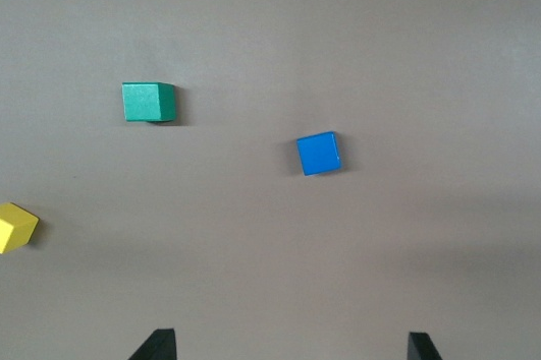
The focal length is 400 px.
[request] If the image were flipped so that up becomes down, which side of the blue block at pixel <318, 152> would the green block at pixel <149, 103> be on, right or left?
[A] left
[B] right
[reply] [A]
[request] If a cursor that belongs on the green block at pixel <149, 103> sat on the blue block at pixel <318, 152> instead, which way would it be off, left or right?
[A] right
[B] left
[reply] [A]
